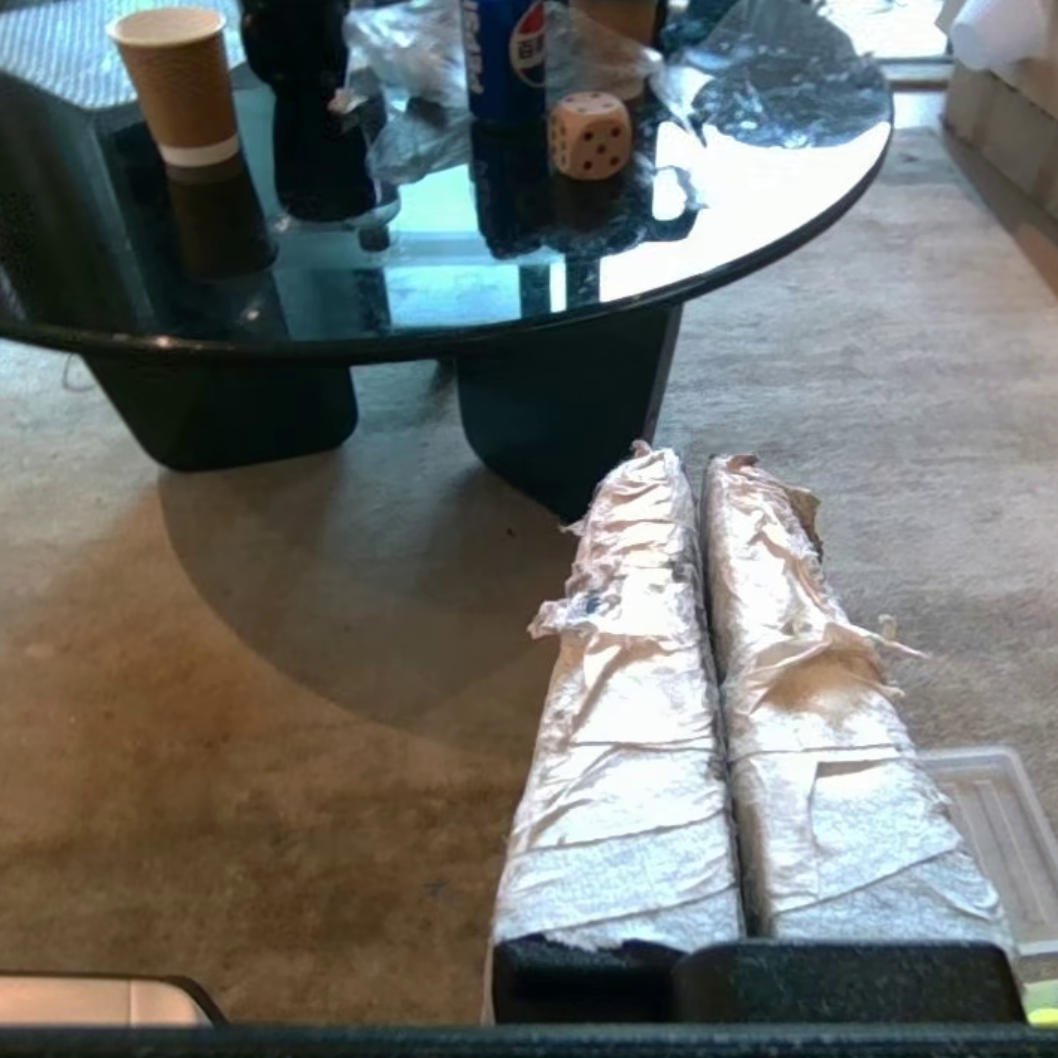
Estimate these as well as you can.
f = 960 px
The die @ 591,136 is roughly 63 mm across.
